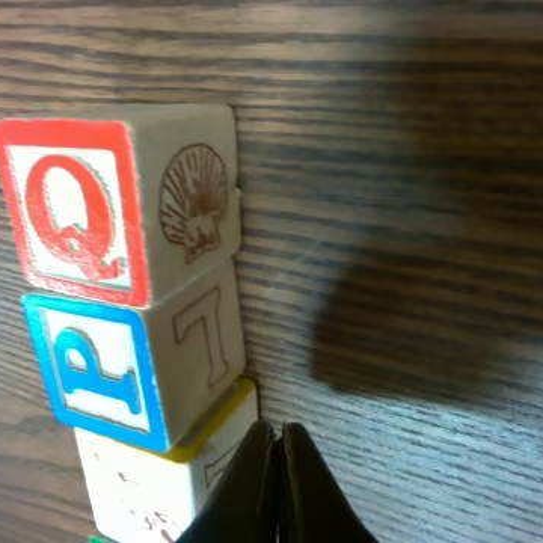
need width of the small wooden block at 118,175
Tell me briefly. About 40 mm.
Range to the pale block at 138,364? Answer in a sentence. I'd say 85 mm.
